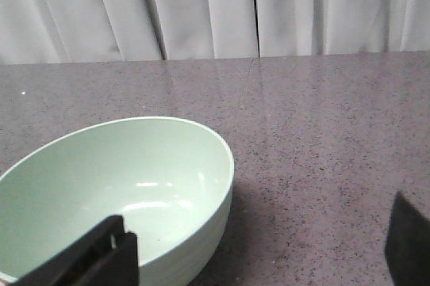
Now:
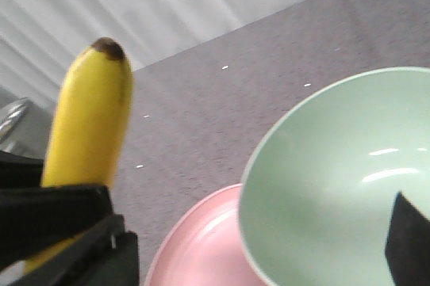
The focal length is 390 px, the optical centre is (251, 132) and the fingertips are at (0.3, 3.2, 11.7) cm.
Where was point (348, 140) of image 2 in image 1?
[122, 169]
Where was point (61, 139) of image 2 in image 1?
out of view
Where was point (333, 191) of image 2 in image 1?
[91, 210]
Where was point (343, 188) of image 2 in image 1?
[102, 209]
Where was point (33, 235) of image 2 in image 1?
out of view
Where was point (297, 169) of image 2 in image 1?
[64, 185]
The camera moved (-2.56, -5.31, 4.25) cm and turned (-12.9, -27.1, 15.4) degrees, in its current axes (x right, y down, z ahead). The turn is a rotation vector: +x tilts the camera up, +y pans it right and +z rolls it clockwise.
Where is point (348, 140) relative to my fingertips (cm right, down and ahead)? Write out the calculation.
Same point in image 1: (122, 169)
Lens distortion: small
Corrected for the turn = (122, 169) rotated by (12.9, 27.1, -15.4) degrees = (312, 88)
Parallax in y = 88 - 140 = -52 px
Pixels from centre = 88 - 132 = -44 px
Depth = (focal length * move down - pixels from centre * move ahead) / parallax = (390 * (-5.31) - (-44) * 4.25) / (-52) = (-2070.9 - (-187)) / (-52) = -1883.9 / (-52) = 36.2 cm
Right of the camera = (x - centre x) * depth / focal length = (348 - 251) * 36.2 / 390 = 9.0 cm
Down from the camera = (y - centre y) * depth / focal length = (140 - 132) * 36.2 / 390 = 0.7 cm
Offset = (right, down, depth) - fingertips = (9.0, 0.7, 36.2) - (0.3, 3.2, 11.7) = (8.7, -2.5, 24.5) cm
Between the fingers? no
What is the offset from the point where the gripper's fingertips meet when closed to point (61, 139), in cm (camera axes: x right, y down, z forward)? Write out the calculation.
Same point in image 1: out of view, so can't triangulate
Depth: about 18.1 cm
Right of the camera = (x - centre x) * depth / focal length = (61 - 251) * 18.1 / 390 = -8.8 cm
Down from the camera = (y - centre y) * depth / focal length = (139 - 132) * 18.1 / 390 = 0.3 cm
Offset = (right, down, depth) - fingertips = (-8.8, 0.3, 18.1) - (0.3, 3.2, 11.7) = (-9.1, -2.9, 6.4) cm
Between the fingers? no
